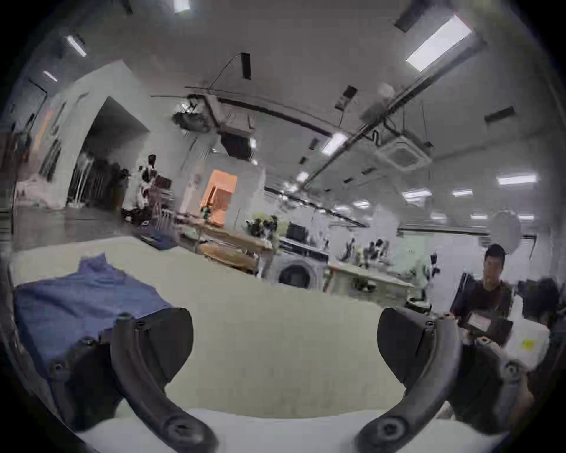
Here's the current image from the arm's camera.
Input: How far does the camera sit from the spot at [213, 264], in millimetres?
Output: 1049
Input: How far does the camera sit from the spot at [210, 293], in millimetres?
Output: 655
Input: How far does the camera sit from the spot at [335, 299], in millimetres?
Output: 1153
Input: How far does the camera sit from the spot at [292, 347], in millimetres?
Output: 471
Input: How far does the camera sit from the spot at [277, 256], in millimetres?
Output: 1662
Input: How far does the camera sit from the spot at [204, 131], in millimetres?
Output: 4969
